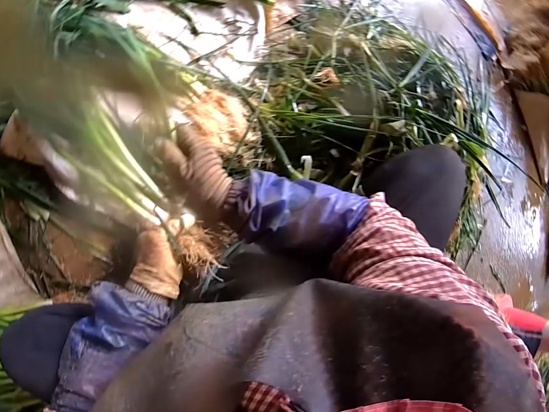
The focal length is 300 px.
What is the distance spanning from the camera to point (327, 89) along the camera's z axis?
27.90 inches

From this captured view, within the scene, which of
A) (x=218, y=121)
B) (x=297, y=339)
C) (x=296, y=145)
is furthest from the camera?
(x=296, y=145)

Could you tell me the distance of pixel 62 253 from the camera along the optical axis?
59.2cm

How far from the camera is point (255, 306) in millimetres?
296

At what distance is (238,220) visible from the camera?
0.382 metres

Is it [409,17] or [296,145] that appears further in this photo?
[409,17]

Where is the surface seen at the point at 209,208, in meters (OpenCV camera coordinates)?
(-0.085, 0.003, 0.381)

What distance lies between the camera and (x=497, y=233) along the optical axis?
1026 millimetres

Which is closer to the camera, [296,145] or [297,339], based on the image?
[297,339]

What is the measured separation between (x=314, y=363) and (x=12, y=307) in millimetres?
809

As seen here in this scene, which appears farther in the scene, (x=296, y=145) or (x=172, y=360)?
(x=296, y=145)

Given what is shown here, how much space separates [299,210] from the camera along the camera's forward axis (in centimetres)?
37.8

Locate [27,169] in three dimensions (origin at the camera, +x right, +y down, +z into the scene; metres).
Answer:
(-0.635, -0.081, 0.561)

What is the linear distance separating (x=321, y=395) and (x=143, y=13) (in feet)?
2.963

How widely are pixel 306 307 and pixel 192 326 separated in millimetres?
109

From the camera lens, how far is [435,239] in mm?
454

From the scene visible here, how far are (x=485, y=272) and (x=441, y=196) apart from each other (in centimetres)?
90.2

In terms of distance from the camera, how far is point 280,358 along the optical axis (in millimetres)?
182

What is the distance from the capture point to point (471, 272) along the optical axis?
38.04 inches

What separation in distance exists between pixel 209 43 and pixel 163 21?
15.1cm

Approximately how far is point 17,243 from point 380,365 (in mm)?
823

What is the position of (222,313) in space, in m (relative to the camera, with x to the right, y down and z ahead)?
(-0.048, 0.109, 0.280)

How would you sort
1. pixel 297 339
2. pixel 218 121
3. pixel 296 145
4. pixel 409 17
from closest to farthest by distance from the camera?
pixel 297 339
pixel 218 121
pixel 296 145
pixel 409 17
